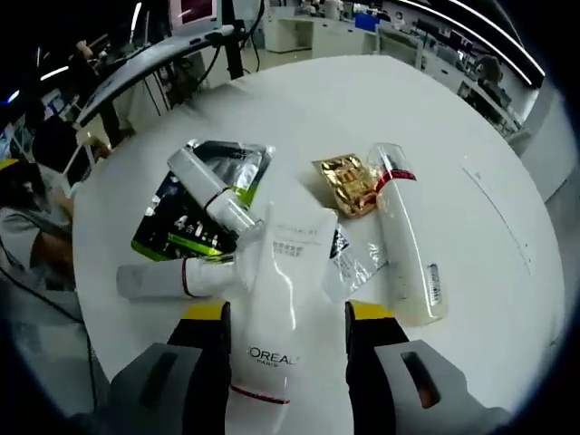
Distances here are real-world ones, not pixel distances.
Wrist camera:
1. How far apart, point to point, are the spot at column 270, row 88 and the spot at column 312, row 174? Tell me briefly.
It comes to 226 mm.
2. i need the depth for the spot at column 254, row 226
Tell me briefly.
Around 149 mm.
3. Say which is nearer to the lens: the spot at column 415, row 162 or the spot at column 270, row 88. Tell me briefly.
I'd say the spot at column 415, row 162.
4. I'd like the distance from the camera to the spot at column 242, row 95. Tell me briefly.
Roughly 284 mm from the viewpoint.
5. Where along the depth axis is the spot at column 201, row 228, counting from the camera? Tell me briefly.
Around 164 mm.
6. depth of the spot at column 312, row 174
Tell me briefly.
The depth is 195 mm.
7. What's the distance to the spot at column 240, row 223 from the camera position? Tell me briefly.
It's 144 mm away.
